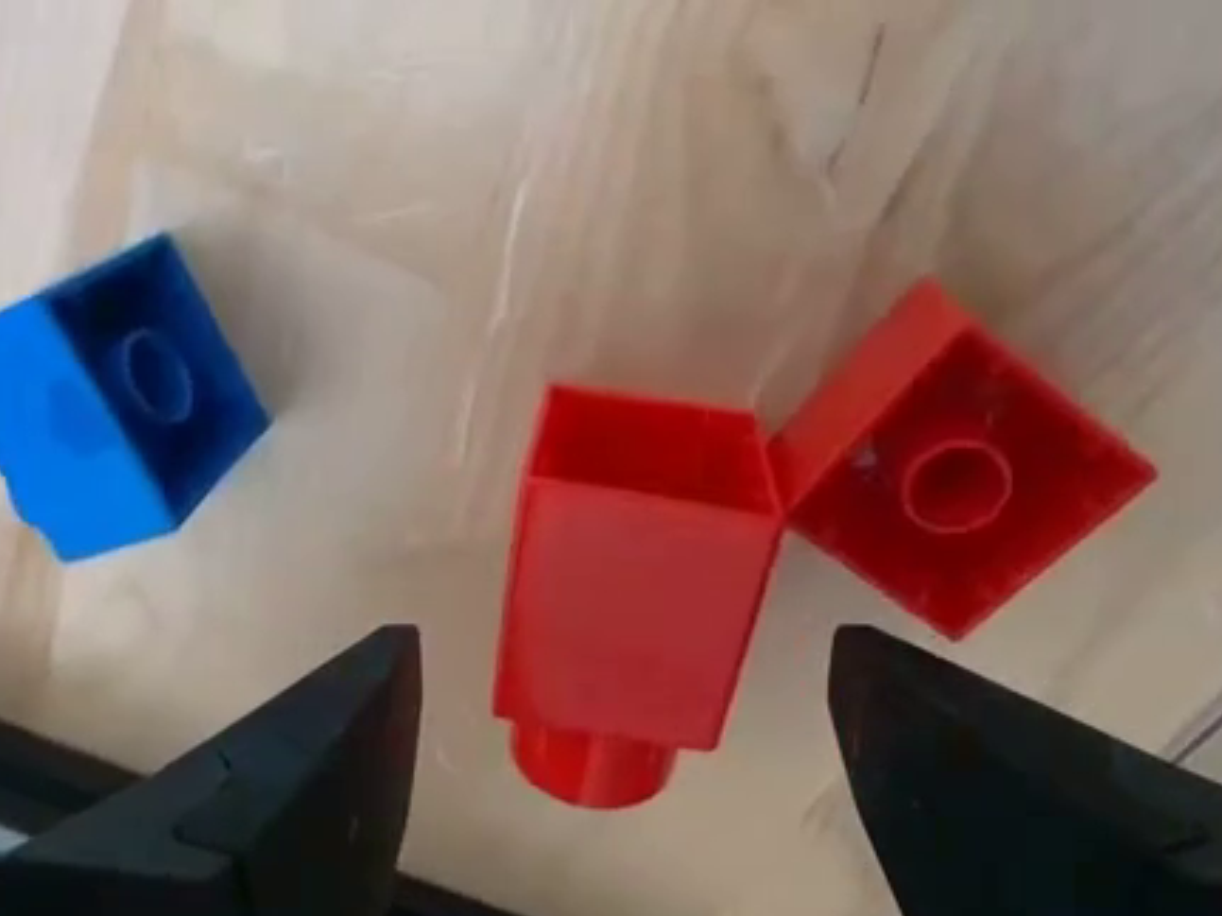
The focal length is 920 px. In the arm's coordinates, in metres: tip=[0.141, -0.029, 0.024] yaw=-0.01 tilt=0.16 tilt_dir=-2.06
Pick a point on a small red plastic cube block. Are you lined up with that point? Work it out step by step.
Small red plastic cube block: at (954, 472)
Where the gripper would land: (619, 633)
Error right in the image ≈ 0.041 m
Error up in the image ≈ 0.020 m
Image right, in the arm's axes = (cos(yaw), sin(yaw)) = (cos(-0.01), sin(-0.01)) = (1.000, -0.010)
Image up, in the arm's axes = (-sin(yaw), cos(yaw)) = (0.010, 1.000)
Move = error right × image right + error up × image up = 0.041 × (1.000, -0.010) + 0.020 × (0.010, 1.000) = (0.041, 0.020) m
Goal = tip + move = (0.141, -0.029) + (0.041, 0.020) = (0.182, -0.009) m
Distance to move = √(0.041² + 0.020²) = 0.046 m
Lined up (within 0.02 m)? 0.046 ≥ 0.02, so no
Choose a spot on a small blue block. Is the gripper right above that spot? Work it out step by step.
Small blue block: at (89, 381)
Where the gripper would land: (619, 633)
Error right in the image ≈ -0.064 m
Error up in the image ≈ 0.031 m
Image right, in the arm's axes = (cos(yaw), sin(yaw)) = (cos(-0.01), sin(-0.01)) = (1.000, -0.010)
Image up, in the arm's axes = (-sin(yaw), cos(yaw)) = (0.010, 1.000)
Move = error right × image right + error up × image up = -0.064 × (1.000, -0.010) + 0.031 × (0.010, 1.000) = (-0.064, 0.032) m
Goal = tip + move = (0.141, -0.029) + (-0.064, 0.032) = (0.077, 0.003) m
Distance to move = √((-0.064)² + 0.032²) = 0.072 m
Lined up (within 0.02 m)? 0.072 ≥ 0.02, so no
